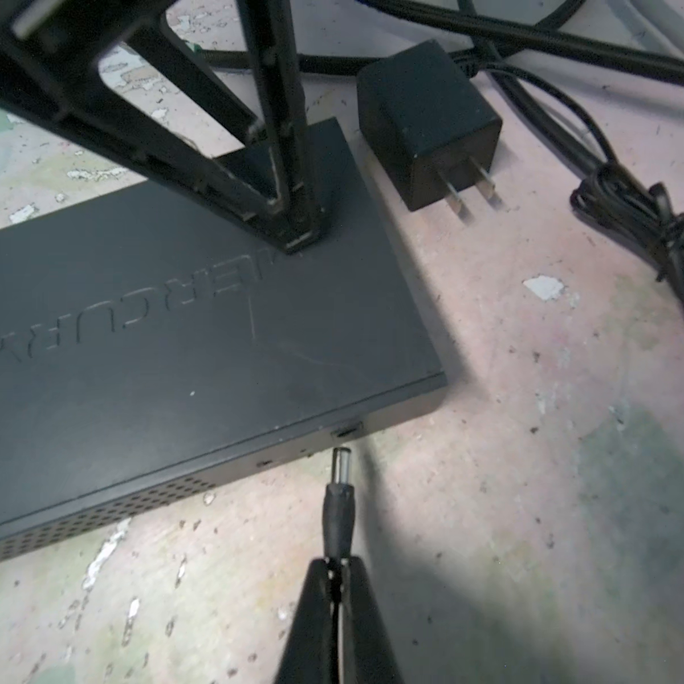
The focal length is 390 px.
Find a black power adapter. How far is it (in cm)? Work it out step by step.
Location: (427, 135)
Endpoints: (388, 57), (469, 187)
Apparent size = √((469 - 388)² + (187 - 57)²) = 153 px
Physical size ≈ 5.5 cm
Depth = focal length · physical size / apparent size = 390 · 5.5 / 153 = 14.0 cm
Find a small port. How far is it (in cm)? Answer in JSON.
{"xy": [347, 430], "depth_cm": 11.1}
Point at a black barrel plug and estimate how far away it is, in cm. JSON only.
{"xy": [338, 509], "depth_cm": 9.7}
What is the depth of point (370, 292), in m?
0.115
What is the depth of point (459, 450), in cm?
11.8
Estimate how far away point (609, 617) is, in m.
0.099
